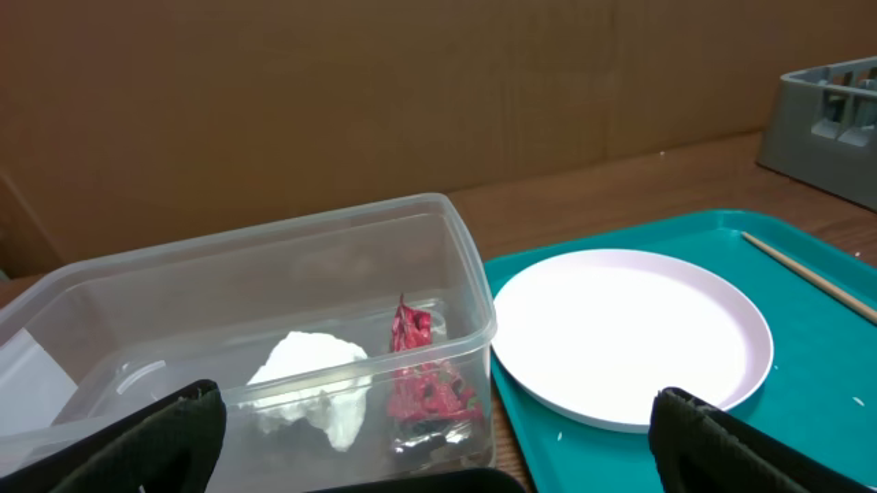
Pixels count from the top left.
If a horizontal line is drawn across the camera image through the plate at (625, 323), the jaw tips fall below it.
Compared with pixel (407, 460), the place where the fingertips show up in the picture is higher.
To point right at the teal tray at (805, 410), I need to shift 21.5 centimetres right and 12.7 centimetres down.
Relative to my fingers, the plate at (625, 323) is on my right.
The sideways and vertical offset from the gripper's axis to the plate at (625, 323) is 14.2 centimetres right and 12.8 centimetres down.
